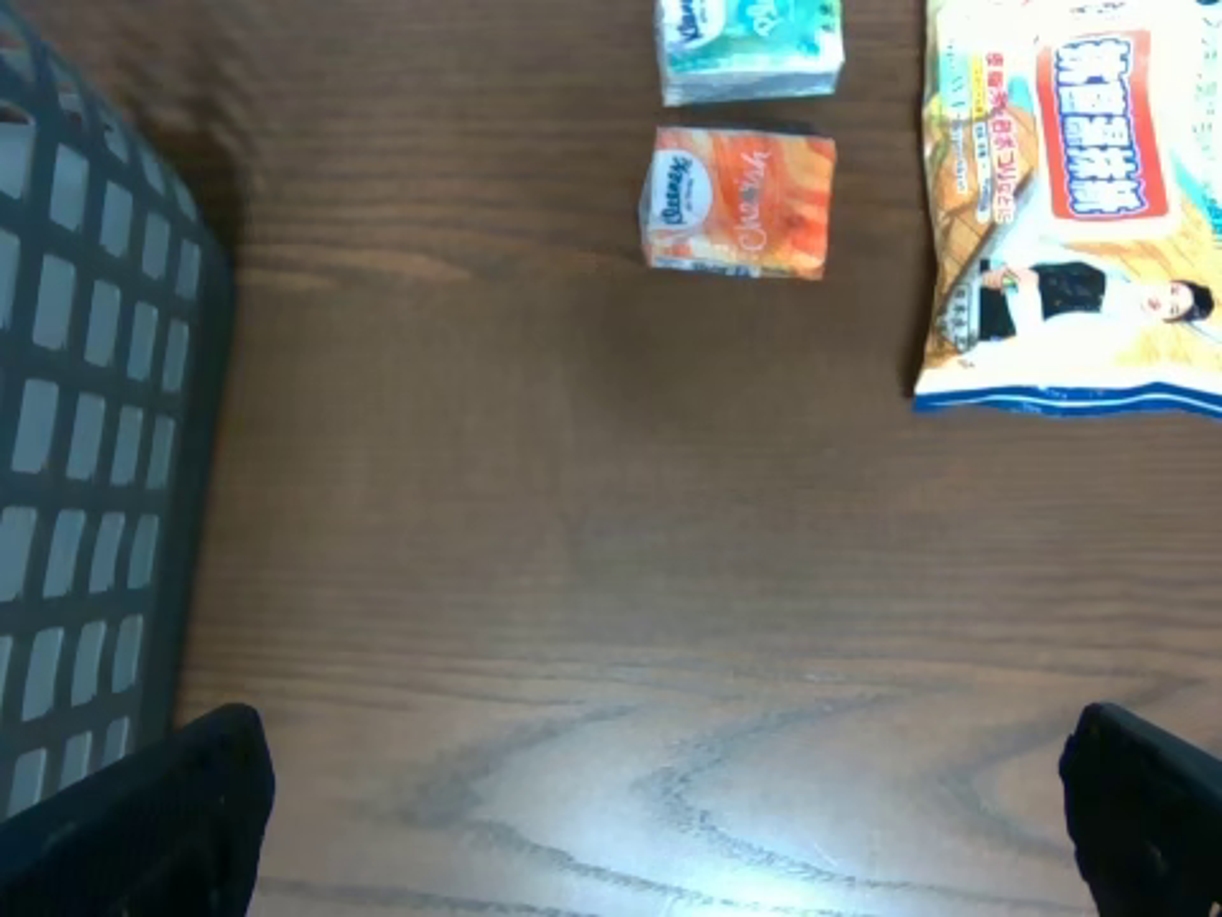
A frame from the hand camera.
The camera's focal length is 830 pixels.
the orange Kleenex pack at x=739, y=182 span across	7.3 cm
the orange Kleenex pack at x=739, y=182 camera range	32.5 cm
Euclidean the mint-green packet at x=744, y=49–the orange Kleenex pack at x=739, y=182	5.5 cm
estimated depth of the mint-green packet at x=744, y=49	32.9 cm
